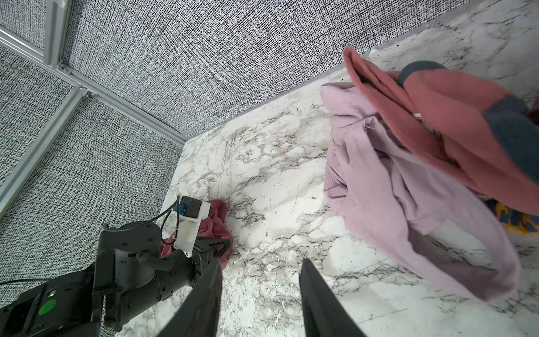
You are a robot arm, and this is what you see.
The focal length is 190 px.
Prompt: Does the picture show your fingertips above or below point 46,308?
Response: above

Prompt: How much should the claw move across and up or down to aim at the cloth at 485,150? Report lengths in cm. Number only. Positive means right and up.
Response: (14.7, 3.9)

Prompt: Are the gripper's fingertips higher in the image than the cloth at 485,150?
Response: no

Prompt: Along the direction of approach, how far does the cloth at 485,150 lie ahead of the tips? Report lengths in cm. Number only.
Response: 4.9

